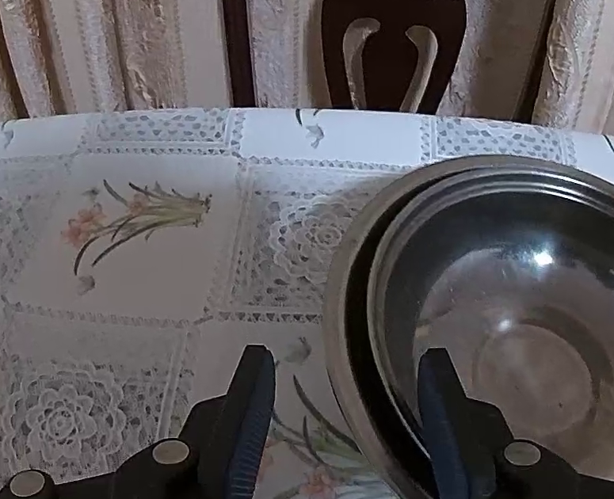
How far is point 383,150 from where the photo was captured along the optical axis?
0.865 feet

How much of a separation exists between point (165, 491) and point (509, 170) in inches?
6.56

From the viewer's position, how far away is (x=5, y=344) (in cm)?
18.4

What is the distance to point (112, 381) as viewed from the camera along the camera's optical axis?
0.177 meters

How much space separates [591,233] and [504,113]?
471 mm

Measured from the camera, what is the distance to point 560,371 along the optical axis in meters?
0.168

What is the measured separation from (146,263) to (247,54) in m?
0.390

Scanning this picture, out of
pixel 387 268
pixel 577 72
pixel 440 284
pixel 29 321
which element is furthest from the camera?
pixel 577 72

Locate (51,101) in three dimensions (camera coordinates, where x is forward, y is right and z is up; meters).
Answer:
(0.565, -0.345, 0.192)

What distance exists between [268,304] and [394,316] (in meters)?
0.067

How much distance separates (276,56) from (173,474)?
1.924 feet

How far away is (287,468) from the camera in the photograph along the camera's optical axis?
0.508 ft

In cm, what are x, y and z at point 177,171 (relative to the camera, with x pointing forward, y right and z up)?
(25.8, -7.1, 4.2)

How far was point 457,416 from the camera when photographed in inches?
3.52

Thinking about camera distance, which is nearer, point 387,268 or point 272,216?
point 387,268

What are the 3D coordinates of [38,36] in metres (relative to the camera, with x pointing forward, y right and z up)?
(0.498, -0.340, 0.260)

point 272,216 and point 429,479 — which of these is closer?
point 429,479

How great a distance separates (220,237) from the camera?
0.752ft

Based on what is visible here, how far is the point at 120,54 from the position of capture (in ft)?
1.927

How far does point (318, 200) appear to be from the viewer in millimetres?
244

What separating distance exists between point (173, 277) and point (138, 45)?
0.483m

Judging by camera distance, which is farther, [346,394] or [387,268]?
[387,268]

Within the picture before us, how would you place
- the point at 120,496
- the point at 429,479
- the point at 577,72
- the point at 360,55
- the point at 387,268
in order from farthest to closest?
the point at 360,55 → the point at 577,72 → the point at 387,268 → the point at 429,479 → the point at 120,496
